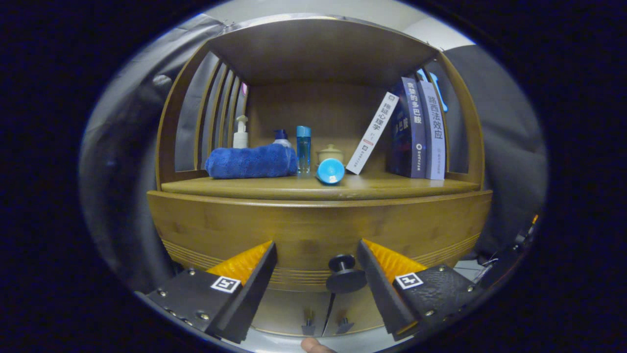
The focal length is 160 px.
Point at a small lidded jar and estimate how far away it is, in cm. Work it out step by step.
Pixel: (329, 153)
Endpoints: (317, 154), (342, 153)
Span in the image = sqrt((342 - 317)**2 + (154 - 153)**2) = 25 px
Real span ~ 6.5 cm
Depth = focal length * real span / span in the image = 160 * 6.5 / 25 = 41.6 cm
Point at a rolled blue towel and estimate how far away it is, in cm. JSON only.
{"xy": [251, 162], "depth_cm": 25.1}
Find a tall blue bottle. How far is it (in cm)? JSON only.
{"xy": [303, 149], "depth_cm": 42.0}
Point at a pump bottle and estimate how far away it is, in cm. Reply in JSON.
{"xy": [240, 133], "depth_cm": 38.8}
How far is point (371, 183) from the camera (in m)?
0.202
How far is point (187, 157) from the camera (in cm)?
45.4
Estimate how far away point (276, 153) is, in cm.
27.5
